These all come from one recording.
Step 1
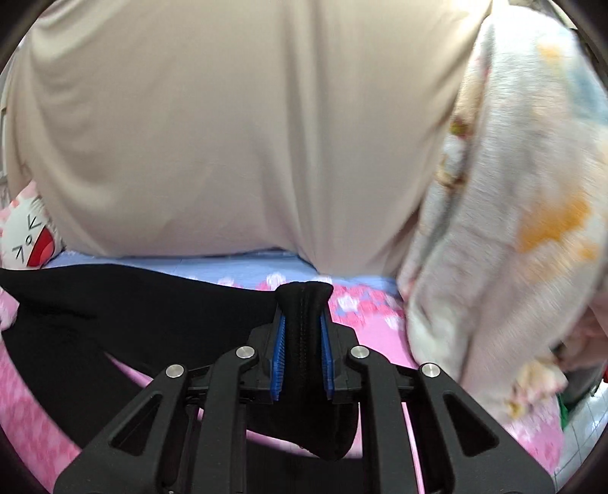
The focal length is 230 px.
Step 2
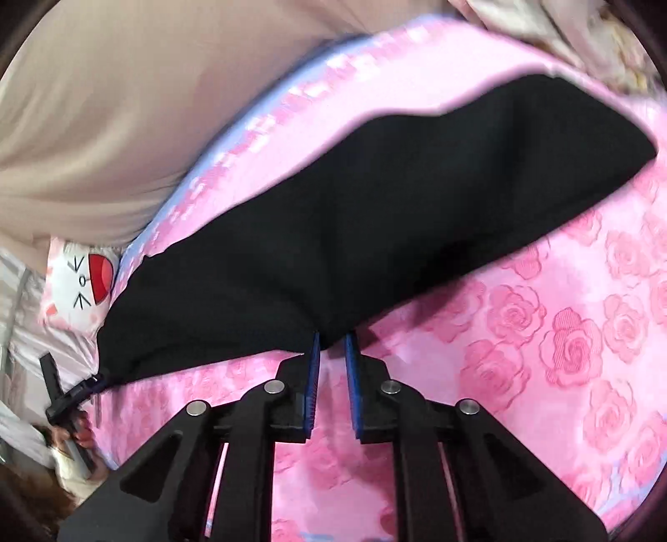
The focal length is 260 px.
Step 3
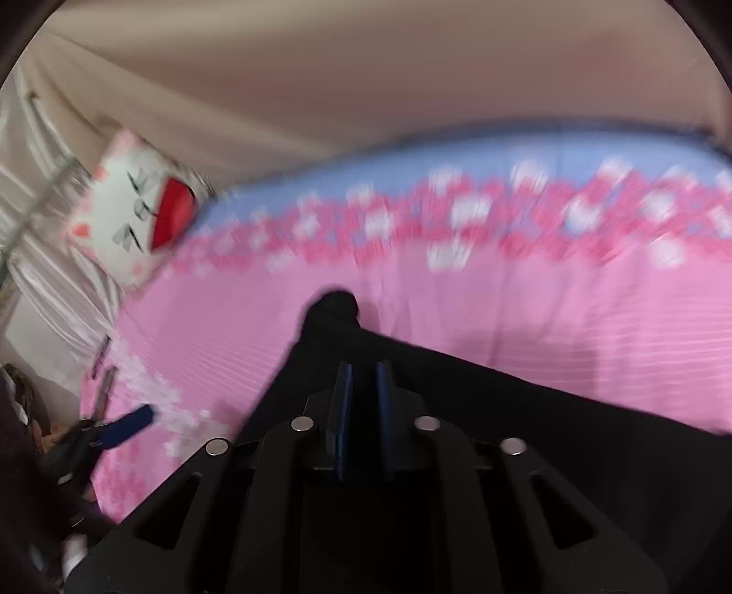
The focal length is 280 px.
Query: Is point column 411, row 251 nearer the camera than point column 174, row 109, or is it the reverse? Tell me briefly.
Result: The closer one is point column 411, row 251.
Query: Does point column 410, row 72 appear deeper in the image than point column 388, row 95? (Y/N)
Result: N.
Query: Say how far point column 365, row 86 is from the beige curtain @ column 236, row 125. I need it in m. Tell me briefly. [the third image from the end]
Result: Approximately 0.197 m.
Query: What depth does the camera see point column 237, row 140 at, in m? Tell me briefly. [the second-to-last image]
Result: Depth: 0.418 m.
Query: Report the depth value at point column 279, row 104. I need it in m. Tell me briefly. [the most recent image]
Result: The depth is 0.257 m.
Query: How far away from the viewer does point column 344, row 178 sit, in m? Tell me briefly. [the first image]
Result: Estimated at 0.339 m.
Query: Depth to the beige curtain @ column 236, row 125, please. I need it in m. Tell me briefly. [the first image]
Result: 0.305 m, roughly.
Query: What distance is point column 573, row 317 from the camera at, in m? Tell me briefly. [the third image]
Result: Looks like 0.141 m.
